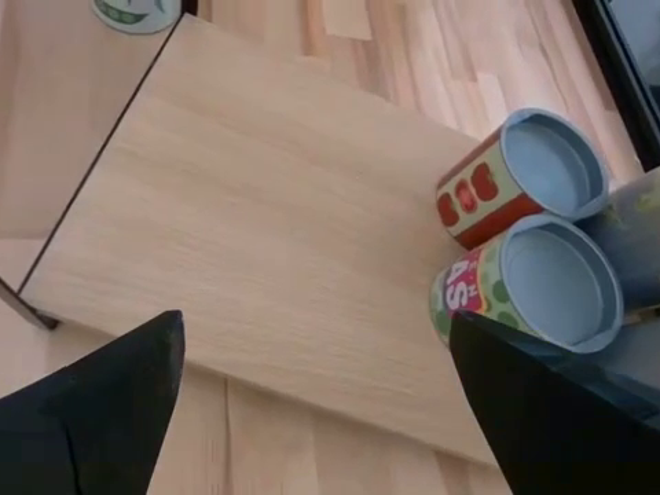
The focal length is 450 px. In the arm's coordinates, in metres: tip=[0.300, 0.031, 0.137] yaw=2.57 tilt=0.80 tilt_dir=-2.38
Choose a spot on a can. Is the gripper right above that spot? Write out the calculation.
Can: at (531, 172)
Going straight down, the gripper lands at: (249, 382)
Offset right in the image ≈ 0.131 m
Offset up in the image ≈ 0.101 m
Image right, in the arm's axes = (cos(yaw), sin(yaw)) = (cos(2.57), sin(2.57)) = (-0.841, 0.541)
Image up, in the arm's axes = (-sin(yaw), cos(yaw)) = (-0.541, -0.841)
Move = offset right * image right + offset up * image up = 0.131 * (-0.841, 0.541) + 0.101 * (-0.541, -0.841) = (-0.165, -0.014) m
New position = tip + move = (0.300, 0.031) + (-0.165, -0.014) = (0.135, 0.017) m
Distance to move = sqrt((-0.165)^2 + (-0.014)^2) = 0.166 m
Lined up (within 0.02 m)? 0.166 >= 0.02, so no
